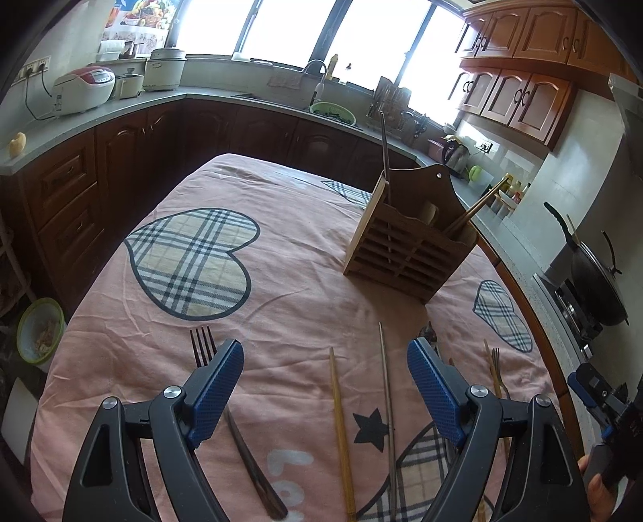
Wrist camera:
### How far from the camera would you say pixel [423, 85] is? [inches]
58

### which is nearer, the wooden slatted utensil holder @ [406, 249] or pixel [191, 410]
pixel [191, 410]

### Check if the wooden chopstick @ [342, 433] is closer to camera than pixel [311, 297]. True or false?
True

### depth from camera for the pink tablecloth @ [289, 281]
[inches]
12

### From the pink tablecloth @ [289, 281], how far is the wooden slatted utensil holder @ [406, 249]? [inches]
6

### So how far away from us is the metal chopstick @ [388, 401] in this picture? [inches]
9

